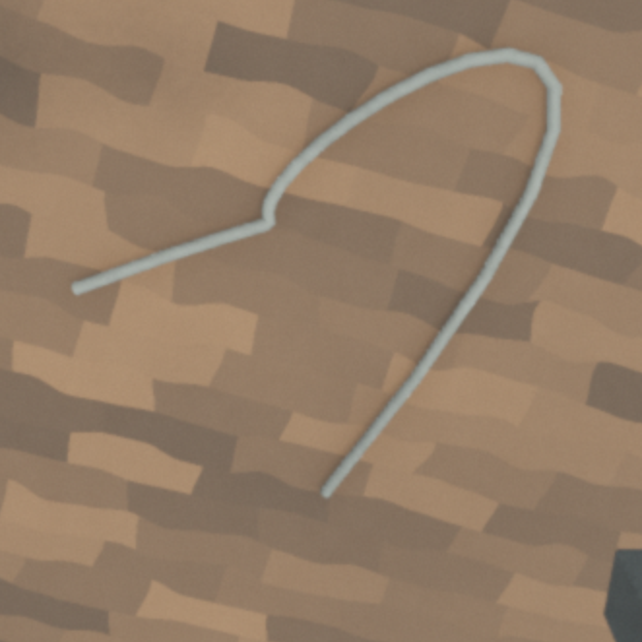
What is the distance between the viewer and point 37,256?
0.421 metres

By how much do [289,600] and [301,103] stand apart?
0.266 metres

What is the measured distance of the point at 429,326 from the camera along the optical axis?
43.9cm

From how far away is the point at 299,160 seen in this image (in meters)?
0.402

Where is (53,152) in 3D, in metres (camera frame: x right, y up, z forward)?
(-0.119, 0.075, 0.403)

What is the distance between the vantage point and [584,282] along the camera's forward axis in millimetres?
433

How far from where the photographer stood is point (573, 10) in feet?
1.275

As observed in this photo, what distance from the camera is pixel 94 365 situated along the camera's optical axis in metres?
0.442

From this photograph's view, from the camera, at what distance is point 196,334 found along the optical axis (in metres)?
0.437

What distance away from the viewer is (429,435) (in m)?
0.461

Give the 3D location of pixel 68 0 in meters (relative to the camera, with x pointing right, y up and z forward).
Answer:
(-0.105, 0.133, 0.381)

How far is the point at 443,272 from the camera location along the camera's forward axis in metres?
0.429

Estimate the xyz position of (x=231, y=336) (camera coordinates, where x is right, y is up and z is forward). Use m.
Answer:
(-0.043, -0.008, 0.438)
